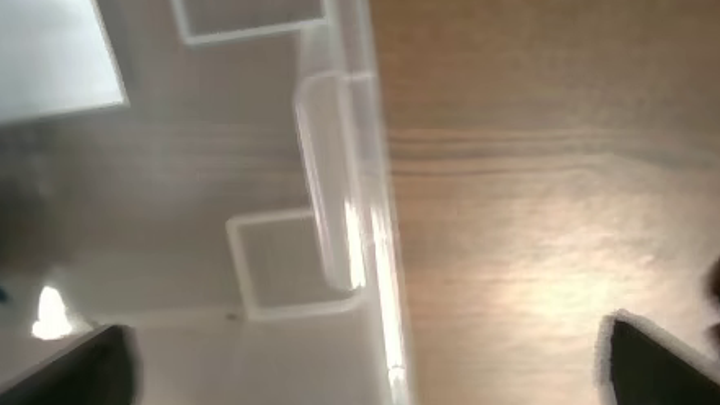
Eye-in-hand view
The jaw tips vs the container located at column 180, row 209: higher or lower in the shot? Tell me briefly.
In the shot, the jaw tips appear lower than the container located at column 180, row 209.

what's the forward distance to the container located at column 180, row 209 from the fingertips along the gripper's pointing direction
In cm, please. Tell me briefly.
Roughly 19.8 cm ahead of the tips.

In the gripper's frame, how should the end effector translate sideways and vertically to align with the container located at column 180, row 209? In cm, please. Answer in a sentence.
The gripper should go 10.0 cm to the left and 8.4 cm down.

